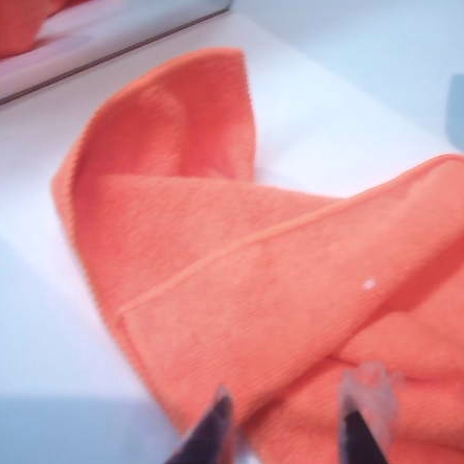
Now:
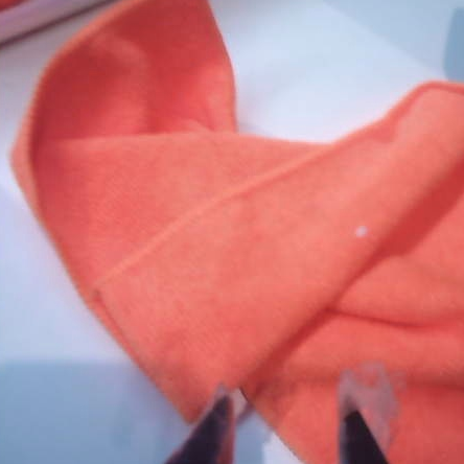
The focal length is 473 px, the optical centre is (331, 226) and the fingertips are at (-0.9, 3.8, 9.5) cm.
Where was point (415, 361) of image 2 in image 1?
[411, 417]
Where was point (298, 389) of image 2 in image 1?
[296, 435]
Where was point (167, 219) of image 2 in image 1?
[191, 257]
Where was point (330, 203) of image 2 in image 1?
[343, 254]
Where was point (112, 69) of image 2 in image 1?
[155, 117]
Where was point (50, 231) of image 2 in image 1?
[82, 258]
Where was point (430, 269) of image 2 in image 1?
[432, 327]
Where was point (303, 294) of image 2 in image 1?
[310, 338]
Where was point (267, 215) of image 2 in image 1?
[282, 261]
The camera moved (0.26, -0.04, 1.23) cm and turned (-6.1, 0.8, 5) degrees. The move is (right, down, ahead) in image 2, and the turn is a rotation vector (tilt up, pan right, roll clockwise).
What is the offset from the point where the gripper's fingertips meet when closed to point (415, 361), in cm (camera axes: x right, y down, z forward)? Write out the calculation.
In image 1: (411, 417)
Lens distortion: small
Without the rotation = (411, 417) rotated by (6.1, -0.8, -5) degrees = (415, 353)
Parallax in y = 353 - 361 = -8 px, too small to triangulate
Depth by eye ~ 18.0 cm
Right of the camera = (x - centre x) * depth / focal length = (415 - 331) * 18.0 / 473 = 3.2 cm
Down from the camera = (y - centre y) * depth / focal length = (361 - 226) * 18.0 / 473 = 5.1 cm
Offset = (right, down, depth) - fingertips = (3.2, 5.1, 18.0) - (-0.9, 3.8, 9.5) = (4.1, 1.3, 8.5) cm
If I closed now, would that point be between the fingertips? no
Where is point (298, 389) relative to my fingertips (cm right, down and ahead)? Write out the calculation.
In image 1: (296, 435)
Lens distortion: small
Without the rotation = (296, 435) rotated by (6.1, -0.8, -5) degrees = (306, 380)
Parallax in y = 380 - 389 = -9 px, too small to triangulate
Depth by eye ~ 17.9 cm
Right of the camera = (x - centre x) * depth / focal length = (298 - 331) * 17.9 / 473 = -1.2 cm
Down from the camera = (y - centre y) * depth / focal length = (389 - 226) * 17.9 / 473 = 6.2 cm
Offset = (right, down, depth) - fingertips = (-1.2, 6.2, 17.9) - (-0.9, 3.8, 9.5) = (-0.3, 2.4, 8.4) cm
If I closed now, would that point be between the fingertips? no
